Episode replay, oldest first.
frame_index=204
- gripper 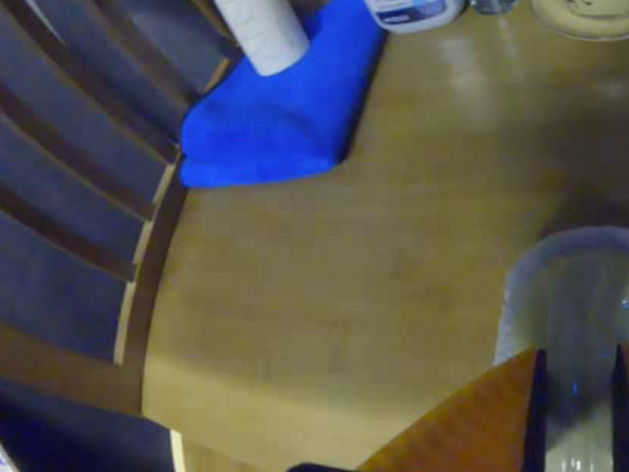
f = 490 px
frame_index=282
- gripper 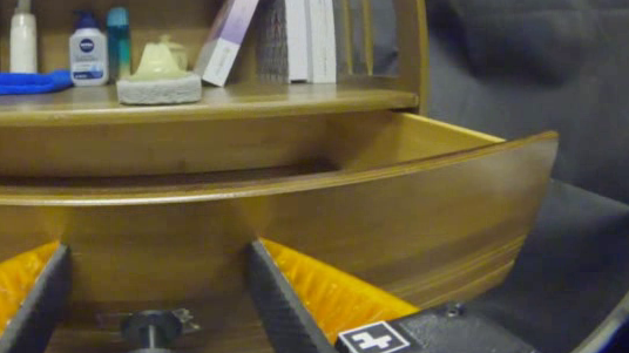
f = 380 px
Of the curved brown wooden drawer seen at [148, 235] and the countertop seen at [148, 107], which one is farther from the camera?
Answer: countertop
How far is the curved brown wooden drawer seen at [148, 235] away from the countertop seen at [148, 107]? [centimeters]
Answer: 18.0
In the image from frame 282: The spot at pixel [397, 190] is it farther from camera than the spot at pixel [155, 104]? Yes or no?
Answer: No.
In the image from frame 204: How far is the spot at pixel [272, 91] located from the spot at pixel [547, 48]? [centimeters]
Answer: 18.3
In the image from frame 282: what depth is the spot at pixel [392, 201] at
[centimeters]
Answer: 18.3
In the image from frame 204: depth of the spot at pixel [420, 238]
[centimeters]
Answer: 23.4
